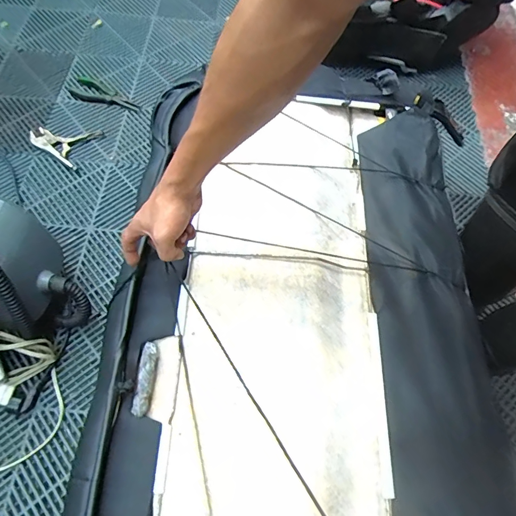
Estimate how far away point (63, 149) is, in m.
1.01
